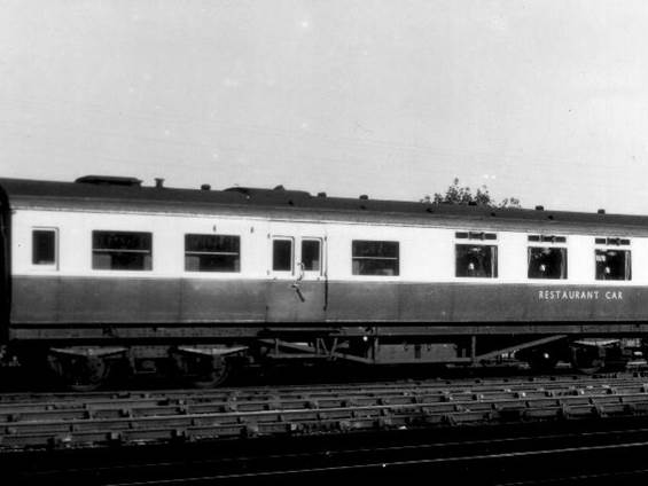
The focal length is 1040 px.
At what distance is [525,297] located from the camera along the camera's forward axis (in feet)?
68.2

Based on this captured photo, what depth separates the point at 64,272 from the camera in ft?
56.2

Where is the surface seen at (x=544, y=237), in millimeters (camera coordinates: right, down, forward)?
(4490, -105, 21112)

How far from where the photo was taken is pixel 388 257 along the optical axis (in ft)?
64.6

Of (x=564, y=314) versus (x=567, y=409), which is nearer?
(x=567, y=409)

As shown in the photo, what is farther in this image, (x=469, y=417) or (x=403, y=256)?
(x=403, y=256)

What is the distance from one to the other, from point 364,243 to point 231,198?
269 centimetres

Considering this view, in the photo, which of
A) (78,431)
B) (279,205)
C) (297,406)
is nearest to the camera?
(78,431)

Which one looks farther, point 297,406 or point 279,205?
point 279,205

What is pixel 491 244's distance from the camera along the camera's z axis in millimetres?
20547

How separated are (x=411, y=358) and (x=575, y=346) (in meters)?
4.01

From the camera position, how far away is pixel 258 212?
18.6 metres

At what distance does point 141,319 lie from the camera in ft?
57.9

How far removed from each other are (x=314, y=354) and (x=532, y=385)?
4.00 metres

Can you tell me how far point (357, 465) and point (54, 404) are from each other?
5.32m

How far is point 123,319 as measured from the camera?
1753 centimetres

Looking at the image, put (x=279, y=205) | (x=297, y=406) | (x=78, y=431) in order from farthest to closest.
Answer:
1. (x=279, y=205)
2. (x=297, y=406)
3. (x=78, y=431)

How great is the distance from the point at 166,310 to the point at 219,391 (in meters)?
1.72

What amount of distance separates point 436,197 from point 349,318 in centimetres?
2777

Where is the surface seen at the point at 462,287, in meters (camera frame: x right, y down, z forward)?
(2.71, 0.86, 20.23)

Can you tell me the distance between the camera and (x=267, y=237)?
1867cm

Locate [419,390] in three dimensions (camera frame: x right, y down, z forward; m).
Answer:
(1.64, 2.54, 17.90)

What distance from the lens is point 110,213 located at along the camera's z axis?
57.4 feet
